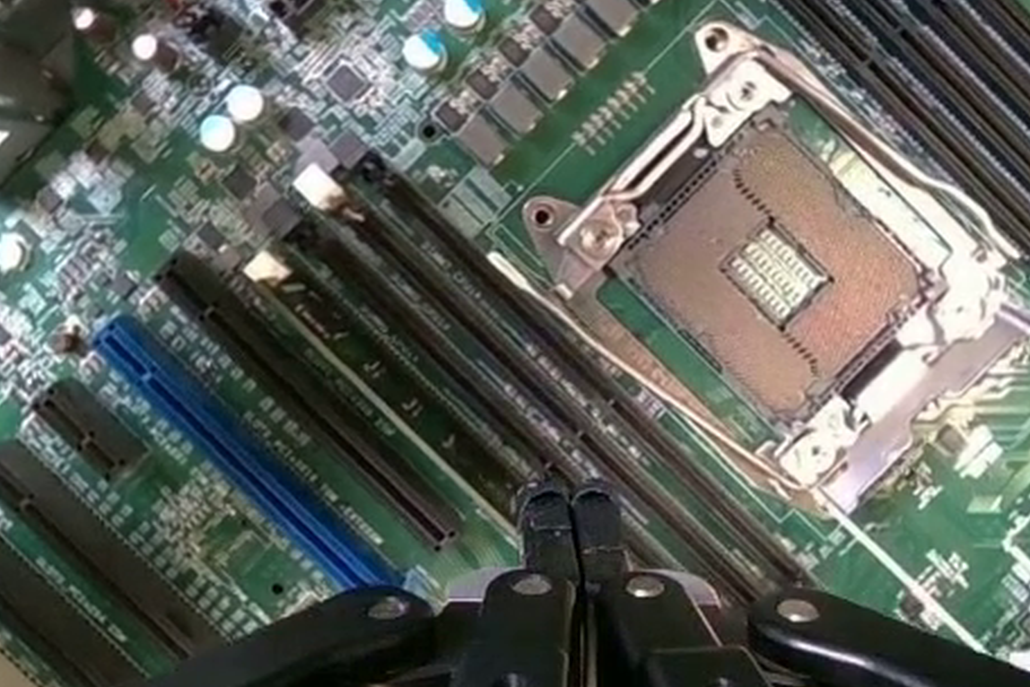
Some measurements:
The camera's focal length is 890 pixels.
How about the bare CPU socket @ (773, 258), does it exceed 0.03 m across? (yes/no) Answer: yes
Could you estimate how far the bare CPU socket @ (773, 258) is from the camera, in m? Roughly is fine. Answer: The camera is 0.20 m from the bare CPU socket @ (773, 258).
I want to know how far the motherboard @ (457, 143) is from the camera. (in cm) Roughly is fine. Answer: That's 21 cm.
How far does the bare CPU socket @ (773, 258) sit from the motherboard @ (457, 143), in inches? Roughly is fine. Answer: Looks like 3 in.
